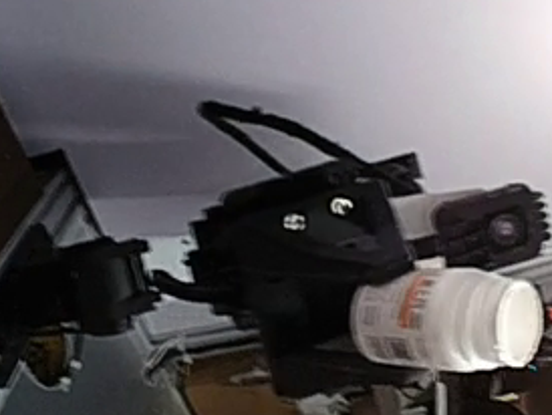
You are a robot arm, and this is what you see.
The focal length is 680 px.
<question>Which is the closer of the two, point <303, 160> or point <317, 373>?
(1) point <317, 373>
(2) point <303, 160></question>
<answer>(1)</answer>
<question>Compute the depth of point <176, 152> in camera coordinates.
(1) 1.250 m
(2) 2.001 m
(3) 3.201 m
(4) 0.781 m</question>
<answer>(4)</answer>
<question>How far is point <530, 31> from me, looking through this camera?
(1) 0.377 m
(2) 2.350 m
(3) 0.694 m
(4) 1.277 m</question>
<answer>(3)</answer>
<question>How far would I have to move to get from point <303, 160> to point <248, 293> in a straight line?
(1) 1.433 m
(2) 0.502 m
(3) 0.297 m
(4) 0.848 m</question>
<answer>(2)</answer>
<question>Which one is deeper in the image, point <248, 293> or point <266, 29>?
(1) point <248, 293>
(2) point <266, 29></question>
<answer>(2)</answer>
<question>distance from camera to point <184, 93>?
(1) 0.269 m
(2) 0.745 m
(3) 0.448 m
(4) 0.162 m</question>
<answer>(2)</answer>
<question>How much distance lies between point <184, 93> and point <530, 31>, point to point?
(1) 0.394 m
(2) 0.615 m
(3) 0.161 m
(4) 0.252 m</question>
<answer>(1)</answer>
